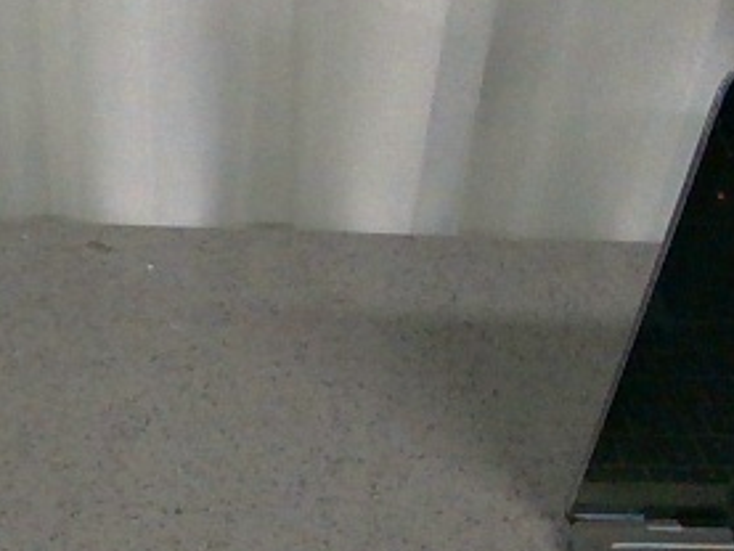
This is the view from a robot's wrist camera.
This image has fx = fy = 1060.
<question>20 inches — is the surface at <592, 168> closer than that to the camera? Write 1 for yes and 0 for no.</question>
<answer>0</answer>
<question>Which has the larger depth value, the surface at <382, 27> or the surface at <576, 499>?</question>
<answer>surface at <382, 27></answer>
<question>What's the range from the camera to the surface at <303, 115> (inches)? Number only.</question>
<answer>24.3</answer>
<question>Let me know the depth of the surface at <311, 165>. Use inches. Number only.</question>
<answer>24.9</answer>
<question>In this image, is the surface at <451, 258> over 10 inches away from the camera? Write 1 for yes and 0 for no.</question>
<answer>1</answer>
<question>Is the surface at <343, 311> less than 9.8 inches from the camera? Write 1 for yes and 0 for no.</question>
<answer>0</answer>
